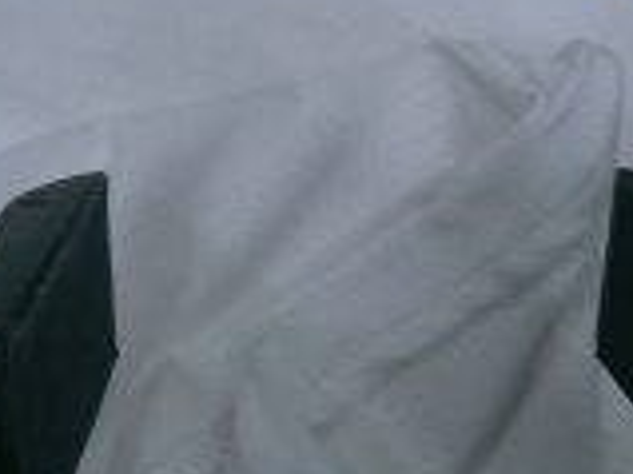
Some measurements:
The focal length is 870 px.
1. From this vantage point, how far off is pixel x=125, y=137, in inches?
6.9in
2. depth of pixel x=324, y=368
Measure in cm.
15.4cm
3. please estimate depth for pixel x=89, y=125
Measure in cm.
17.7cm
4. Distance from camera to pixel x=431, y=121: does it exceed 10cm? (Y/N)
Y
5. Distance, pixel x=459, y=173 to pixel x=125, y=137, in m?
0.068m
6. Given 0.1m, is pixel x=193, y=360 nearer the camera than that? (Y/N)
N
